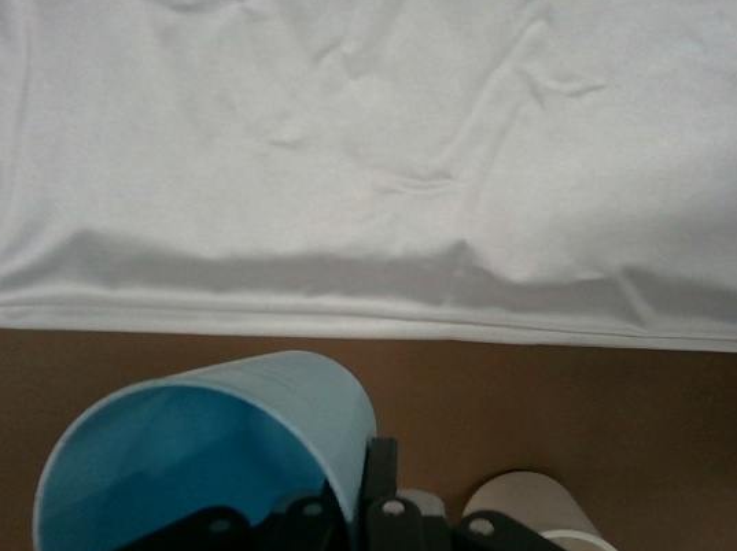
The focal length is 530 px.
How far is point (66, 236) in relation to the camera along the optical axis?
0.353m

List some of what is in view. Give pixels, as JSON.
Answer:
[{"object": "mug", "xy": [548, 531]}]

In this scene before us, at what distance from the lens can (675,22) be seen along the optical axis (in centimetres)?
33.8

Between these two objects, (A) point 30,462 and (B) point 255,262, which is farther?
(A) point 30,462

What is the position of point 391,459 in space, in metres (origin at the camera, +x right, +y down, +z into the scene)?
(0.007, 0.051, 0.146)

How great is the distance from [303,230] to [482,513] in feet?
0.862

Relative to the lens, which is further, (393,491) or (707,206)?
(707,206)

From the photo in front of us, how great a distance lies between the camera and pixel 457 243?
1.159 feet

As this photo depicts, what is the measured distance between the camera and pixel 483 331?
356mm

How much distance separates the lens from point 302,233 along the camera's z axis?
353 mm

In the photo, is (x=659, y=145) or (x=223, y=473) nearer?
(x=223, y=473)

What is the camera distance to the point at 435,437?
14.64 inches

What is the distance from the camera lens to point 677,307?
1.167 ft

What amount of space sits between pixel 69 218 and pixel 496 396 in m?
0.308

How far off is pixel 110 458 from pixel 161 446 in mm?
20

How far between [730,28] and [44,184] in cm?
45.9

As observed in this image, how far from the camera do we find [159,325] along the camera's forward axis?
0.360 meters

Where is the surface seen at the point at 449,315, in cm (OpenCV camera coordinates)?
(5.4, 2.7, 35.4)
